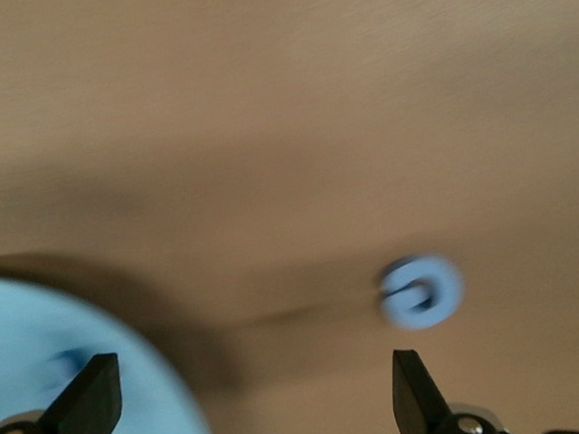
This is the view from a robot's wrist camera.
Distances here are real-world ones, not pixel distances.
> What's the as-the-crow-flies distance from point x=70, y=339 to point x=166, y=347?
1.6 inches.
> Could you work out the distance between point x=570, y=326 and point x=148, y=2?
9.2 inches.
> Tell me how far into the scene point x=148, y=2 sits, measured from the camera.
7.1 inches.
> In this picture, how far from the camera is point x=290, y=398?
8.8 inches.
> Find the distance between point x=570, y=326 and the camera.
8.5 inches.
